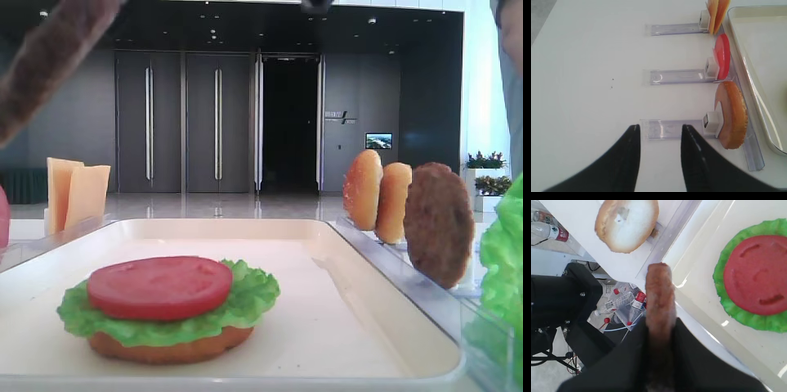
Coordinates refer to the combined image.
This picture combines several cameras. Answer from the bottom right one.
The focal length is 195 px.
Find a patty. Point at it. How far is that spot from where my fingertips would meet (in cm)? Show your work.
Where the fingertips would meet: at (659, 343), depth ≈ 11.9 cm
Patty: at (660, 296), depth ≈ 10.2 cm
Forward = object depth - fingertip depth = 10.2 - 11.9 = -1.7 cm
Right of the fingertips ≈ 0.0 cm
Down from the fingertips ≈ -3.0 cm
Straight-line distance = sqrt(forward^2 + right^2 + down^2) = sqrt((-1.7)^2 + 0.0^2 + (-3.0)^2) = 3.4 cm
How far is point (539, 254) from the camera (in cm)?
93.4
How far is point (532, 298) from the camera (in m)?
0.334
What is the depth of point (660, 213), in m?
0.317
